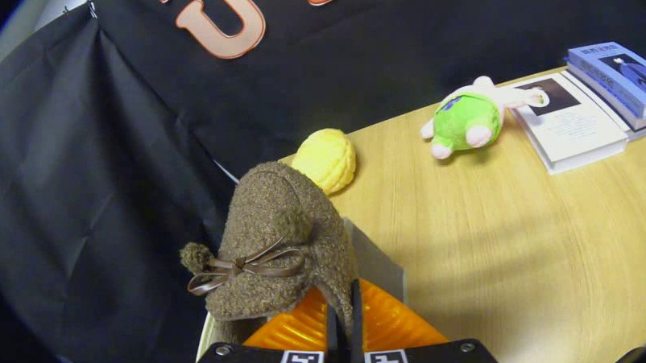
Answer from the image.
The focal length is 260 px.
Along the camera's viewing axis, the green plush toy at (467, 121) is 0.37 meters out.
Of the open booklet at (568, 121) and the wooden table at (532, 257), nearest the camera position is the wooden table.
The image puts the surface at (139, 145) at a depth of 0.80 meters.
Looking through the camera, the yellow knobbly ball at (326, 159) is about 0.54 meters away.
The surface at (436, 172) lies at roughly 0.46 meters from the camera.
